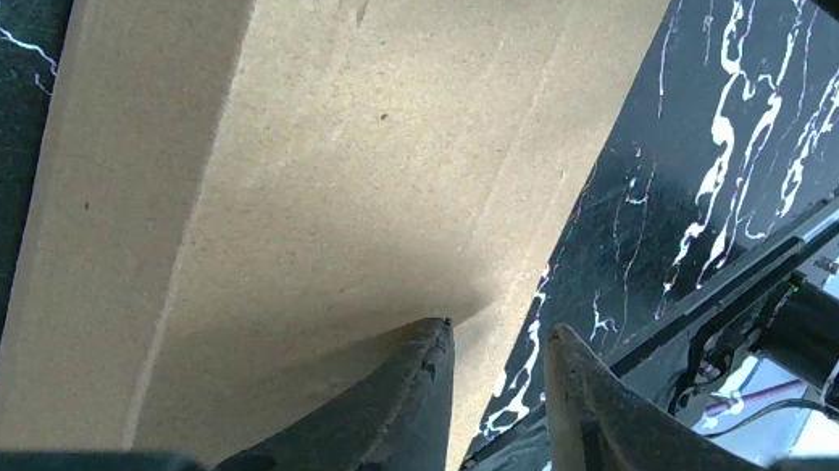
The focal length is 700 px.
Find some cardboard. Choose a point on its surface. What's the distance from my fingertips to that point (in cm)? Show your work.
Where the fingertips would meet: at (494, 333), depth ≈ 14.9 cm
Cardboard: at (363, 25), depth ≈ 9.3 cm
Ahead = object depth − fingertip depth = 9.3 − 14.9 = -5.6 cm
Right of the fingertips ≈ -1.7 cm
Down from the fingertips ≈ -4.8 cm
Total distance = √(ahead² + right² + down²) = √((-5.6)² + (-1.7)² + (-4.8)²) = 7.6 cm
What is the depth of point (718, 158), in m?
0.326
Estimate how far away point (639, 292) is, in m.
0.338
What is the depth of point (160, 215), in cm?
9.3
